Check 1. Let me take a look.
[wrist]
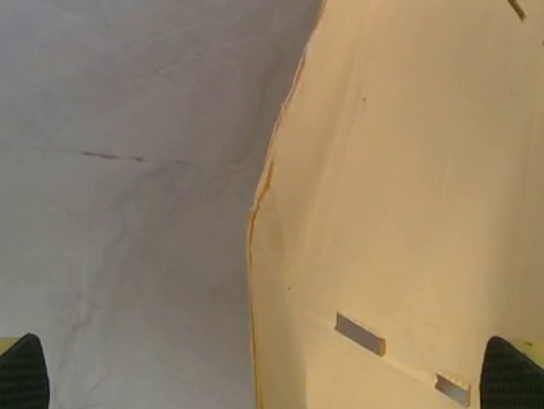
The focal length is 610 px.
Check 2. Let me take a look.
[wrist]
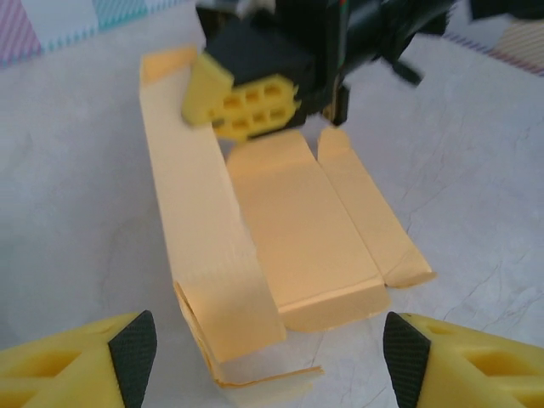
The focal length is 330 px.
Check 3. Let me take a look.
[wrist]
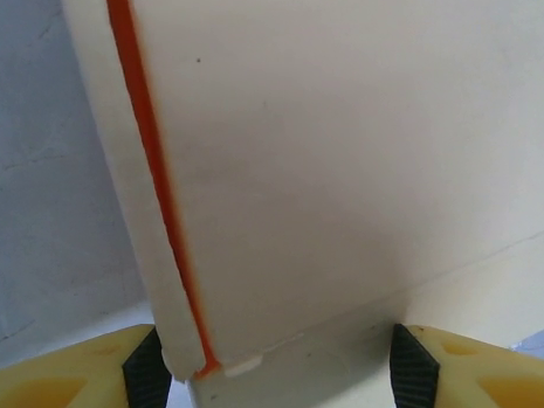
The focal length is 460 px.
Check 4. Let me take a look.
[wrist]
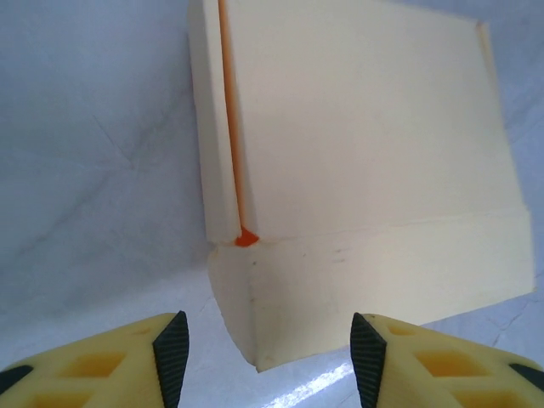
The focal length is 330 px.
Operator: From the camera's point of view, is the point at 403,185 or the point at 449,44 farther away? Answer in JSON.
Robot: {"estimate": "point at 449,44"}
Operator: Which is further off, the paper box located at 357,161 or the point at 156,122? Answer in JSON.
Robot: {"estimate": "point at 156,122"}
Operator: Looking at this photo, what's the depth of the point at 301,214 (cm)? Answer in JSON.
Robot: {"estimate_cm": 11.2}
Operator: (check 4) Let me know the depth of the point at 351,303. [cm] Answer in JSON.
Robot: {"estimate_cm": 11.6}
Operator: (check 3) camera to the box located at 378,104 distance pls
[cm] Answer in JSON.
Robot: {"estimate_cm": 9.3}
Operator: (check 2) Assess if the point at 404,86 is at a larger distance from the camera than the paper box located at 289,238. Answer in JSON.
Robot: {"estimate": true}
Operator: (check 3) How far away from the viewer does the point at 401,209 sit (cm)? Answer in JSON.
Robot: {"estimate_cm": 10.0}
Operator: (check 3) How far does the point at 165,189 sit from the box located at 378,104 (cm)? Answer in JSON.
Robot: {"estimate_cm": 4.6}
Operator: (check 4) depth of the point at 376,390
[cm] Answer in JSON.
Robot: {"estimate_cm": 7.4}
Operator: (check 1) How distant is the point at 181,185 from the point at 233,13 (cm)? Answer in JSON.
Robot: {"estimate_cm": 6.1}
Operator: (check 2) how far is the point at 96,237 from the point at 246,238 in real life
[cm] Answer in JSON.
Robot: {"estimate_cm": 17.2}
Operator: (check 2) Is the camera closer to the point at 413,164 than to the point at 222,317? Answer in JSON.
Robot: {"estimate": false}
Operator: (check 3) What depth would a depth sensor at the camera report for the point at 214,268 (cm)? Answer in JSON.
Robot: {"estimate_cm": 8.4}
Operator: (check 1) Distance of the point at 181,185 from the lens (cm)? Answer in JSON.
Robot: {"estimate_cm": 18.4}
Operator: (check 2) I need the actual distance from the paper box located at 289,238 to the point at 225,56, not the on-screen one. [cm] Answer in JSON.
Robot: {"estimate_cm": 14.9}
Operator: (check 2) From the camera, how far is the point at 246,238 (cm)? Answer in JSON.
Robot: {"estimate_cm": 14.9}
